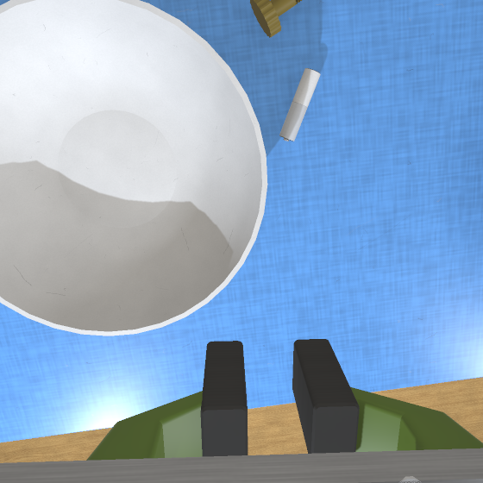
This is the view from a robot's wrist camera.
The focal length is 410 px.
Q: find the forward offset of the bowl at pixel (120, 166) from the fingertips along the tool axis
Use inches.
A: approximately 7.0 in
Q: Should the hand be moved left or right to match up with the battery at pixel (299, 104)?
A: right
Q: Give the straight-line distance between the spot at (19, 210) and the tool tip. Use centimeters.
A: approximately 21.9 cm
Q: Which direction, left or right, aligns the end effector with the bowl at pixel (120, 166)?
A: left
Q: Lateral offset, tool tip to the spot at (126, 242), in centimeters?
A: left: 8.1 cm
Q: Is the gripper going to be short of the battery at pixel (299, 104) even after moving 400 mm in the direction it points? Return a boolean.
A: false
